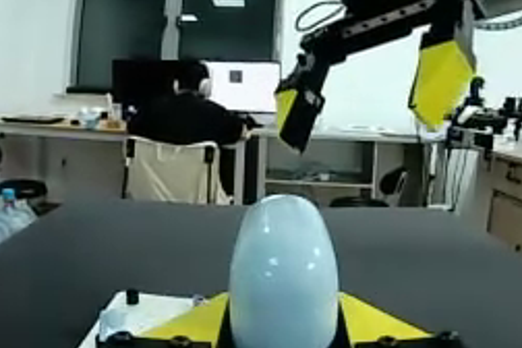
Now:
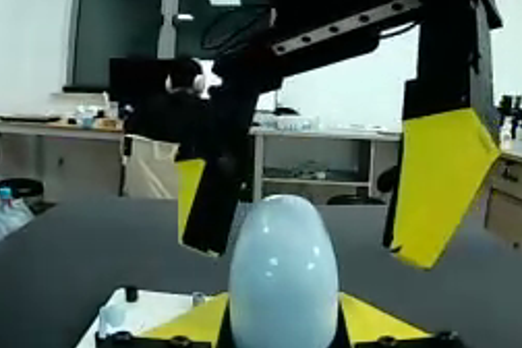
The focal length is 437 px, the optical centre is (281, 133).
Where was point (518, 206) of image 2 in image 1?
[521, 208]
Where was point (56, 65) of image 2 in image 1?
[60, 66]
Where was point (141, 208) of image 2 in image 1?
[144, 209]
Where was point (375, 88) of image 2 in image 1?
[379, 88]
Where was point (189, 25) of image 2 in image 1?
[193, 26]
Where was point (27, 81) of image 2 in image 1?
[30, 82]
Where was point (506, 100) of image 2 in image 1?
[509, 102]
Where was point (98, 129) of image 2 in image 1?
[101, 130]
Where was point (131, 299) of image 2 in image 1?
[132, 302]
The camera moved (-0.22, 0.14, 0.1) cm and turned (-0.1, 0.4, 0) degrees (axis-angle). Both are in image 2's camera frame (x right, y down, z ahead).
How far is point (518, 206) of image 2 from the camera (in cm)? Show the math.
Match in image 1: (521, 208)
Lens distortion: too large to triangulate
Depth: about 172.8 cm
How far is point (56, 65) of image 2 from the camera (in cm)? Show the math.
Match in image 1: (60, 66)
Lens distortion: too large to triangulate
Depth: about 287.7 cm
